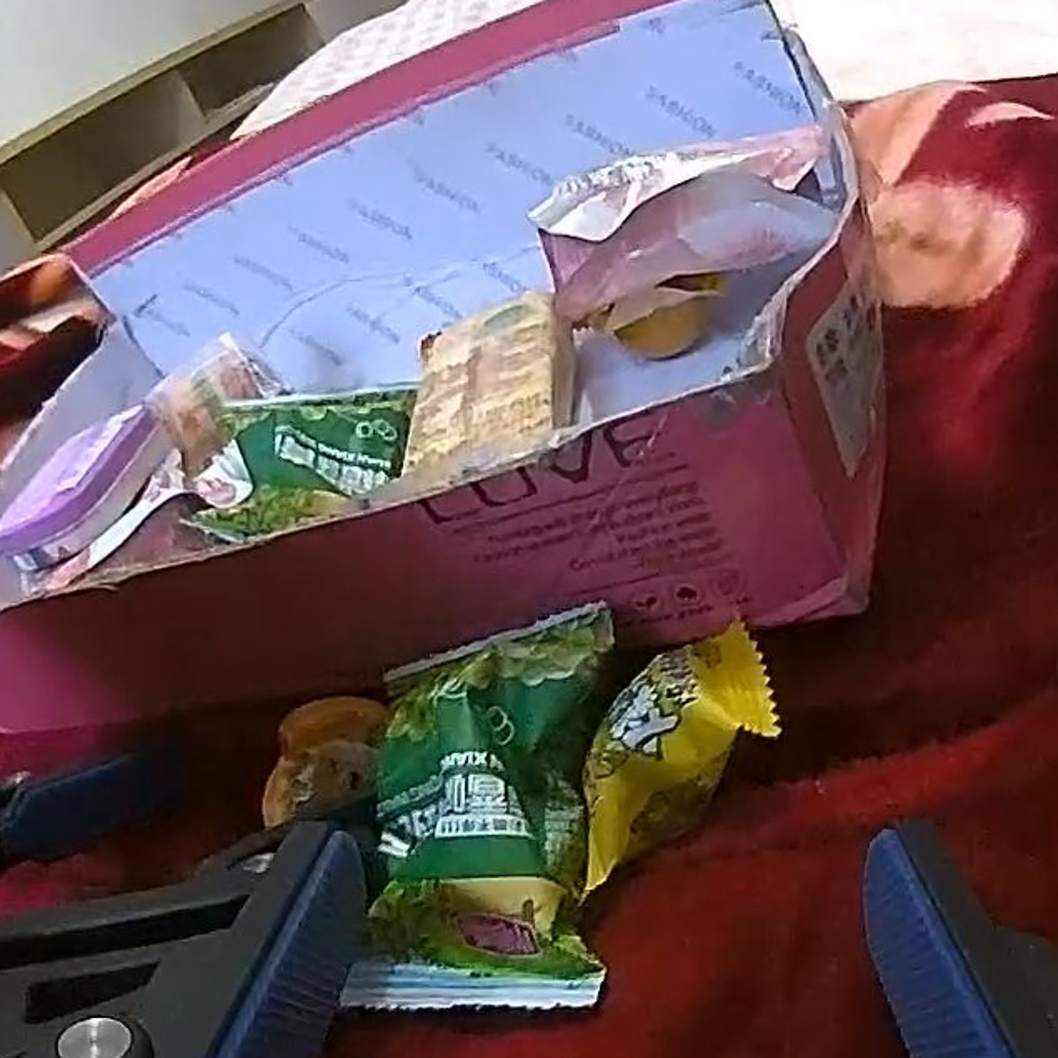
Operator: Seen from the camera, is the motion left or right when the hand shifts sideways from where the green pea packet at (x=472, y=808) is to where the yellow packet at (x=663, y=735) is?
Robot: right
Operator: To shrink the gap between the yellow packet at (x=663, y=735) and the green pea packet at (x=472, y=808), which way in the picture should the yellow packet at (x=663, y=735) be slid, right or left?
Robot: left
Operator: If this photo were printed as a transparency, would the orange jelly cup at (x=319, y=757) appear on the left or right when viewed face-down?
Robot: right
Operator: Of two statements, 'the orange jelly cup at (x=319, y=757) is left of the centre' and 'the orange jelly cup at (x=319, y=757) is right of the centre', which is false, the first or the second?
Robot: the second
